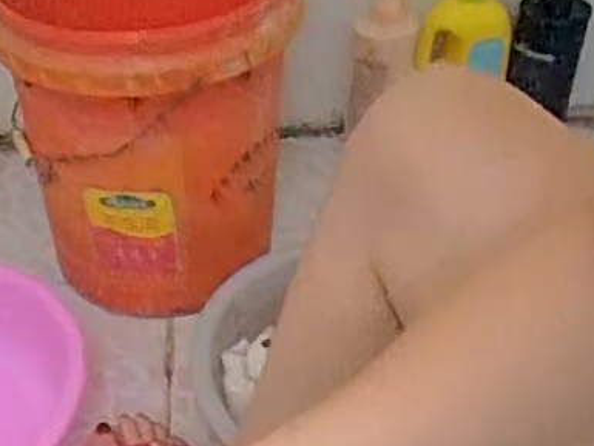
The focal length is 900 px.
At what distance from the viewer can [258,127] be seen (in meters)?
0.905

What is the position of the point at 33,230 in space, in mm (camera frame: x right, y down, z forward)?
(-345, 10, 1140)

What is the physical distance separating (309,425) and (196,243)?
0.553 meters

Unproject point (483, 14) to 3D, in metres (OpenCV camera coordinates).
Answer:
(0.221, -0.254, 1.140)

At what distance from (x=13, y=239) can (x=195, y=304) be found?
0.934ft

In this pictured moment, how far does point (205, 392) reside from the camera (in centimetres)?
88.3

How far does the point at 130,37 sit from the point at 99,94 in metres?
0.065

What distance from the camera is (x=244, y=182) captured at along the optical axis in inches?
36.58

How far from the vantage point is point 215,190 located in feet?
2.998

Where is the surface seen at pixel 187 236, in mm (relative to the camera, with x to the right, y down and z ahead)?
(-118, 15, 948)

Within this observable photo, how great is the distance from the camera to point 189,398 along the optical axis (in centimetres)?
89.8

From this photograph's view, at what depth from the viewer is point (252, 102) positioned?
0.868m

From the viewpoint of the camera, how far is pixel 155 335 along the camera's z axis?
993 millimetres

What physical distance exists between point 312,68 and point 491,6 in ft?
0.737

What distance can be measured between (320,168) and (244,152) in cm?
22.2

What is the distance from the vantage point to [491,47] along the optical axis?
1.198m

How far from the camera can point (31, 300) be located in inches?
35.80
